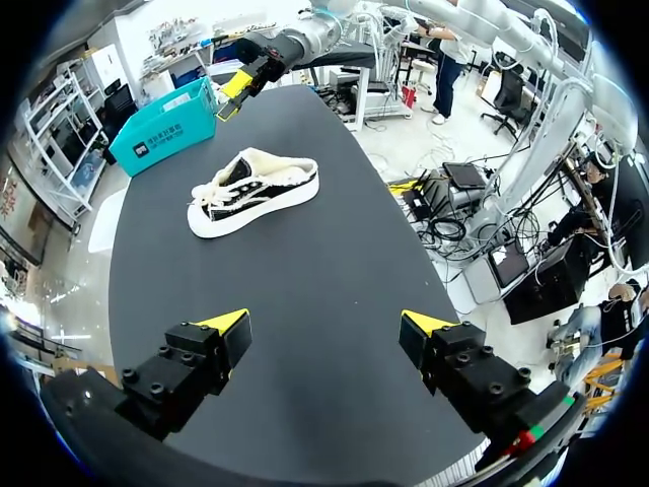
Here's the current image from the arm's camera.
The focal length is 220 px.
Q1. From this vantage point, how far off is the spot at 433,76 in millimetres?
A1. 2481 millimetres

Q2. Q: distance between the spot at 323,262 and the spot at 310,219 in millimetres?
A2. 83 millimetres

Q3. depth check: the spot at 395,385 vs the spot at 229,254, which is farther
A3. the spot at 229,254

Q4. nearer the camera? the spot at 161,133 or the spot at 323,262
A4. the spot at 323,262

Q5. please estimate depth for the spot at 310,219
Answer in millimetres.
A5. 376 millimetres

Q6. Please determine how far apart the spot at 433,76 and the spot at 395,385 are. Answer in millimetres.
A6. 4045 millimetres

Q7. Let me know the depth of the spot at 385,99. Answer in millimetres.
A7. 1581 millimetres

